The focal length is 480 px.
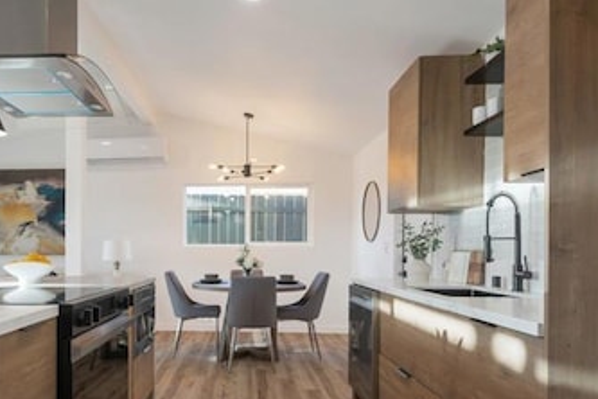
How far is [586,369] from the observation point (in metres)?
1.44

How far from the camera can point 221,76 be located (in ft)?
14.9

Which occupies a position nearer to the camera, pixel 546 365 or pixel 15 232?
pixel 546 365

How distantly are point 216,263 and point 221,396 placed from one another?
123 inches

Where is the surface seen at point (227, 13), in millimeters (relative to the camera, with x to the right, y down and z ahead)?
(-502, -1202, 3259)

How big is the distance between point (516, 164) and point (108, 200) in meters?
5.63

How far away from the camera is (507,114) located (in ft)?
6.40

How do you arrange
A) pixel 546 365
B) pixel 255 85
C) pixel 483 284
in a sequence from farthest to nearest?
pixel 255 85, pixel 483 284, pixel 546 365

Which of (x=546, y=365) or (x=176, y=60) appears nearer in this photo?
(x=546, y=365)

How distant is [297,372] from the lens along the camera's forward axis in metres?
4.29

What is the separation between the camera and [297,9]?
3081 millimetres

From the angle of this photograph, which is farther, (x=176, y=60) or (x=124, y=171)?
(x=124, y=171)

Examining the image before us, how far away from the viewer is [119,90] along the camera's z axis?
4.19 metres

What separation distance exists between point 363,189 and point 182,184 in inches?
94.0

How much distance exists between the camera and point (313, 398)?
11.6ft

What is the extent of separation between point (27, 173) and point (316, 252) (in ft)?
14.4

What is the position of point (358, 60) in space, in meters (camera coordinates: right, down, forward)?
(0.37, -0.97, 3.67)

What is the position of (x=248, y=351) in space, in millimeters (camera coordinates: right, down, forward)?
(-553, 1609, 4938)

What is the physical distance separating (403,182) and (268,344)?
274 centimetres

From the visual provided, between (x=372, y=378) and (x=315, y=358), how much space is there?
1.97 meters

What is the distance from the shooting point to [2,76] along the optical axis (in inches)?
71.9

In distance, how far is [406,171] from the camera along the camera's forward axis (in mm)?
3278

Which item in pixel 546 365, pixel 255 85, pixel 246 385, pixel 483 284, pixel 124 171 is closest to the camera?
pixel 546 365
